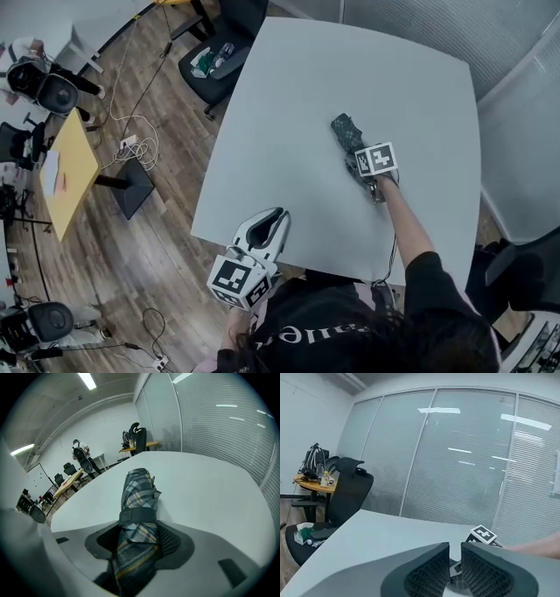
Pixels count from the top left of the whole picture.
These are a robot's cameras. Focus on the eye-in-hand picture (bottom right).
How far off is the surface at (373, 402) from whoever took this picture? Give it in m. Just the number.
2.109
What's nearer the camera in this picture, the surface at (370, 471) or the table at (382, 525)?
table at (382, 525)
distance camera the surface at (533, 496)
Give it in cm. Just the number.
83.0
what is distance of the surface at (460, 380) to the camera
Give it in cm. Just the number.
129.6
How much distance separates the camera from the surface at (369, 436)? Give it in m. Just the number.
1.983
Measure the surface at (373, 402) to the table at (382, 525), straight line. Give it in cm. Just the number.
240.5
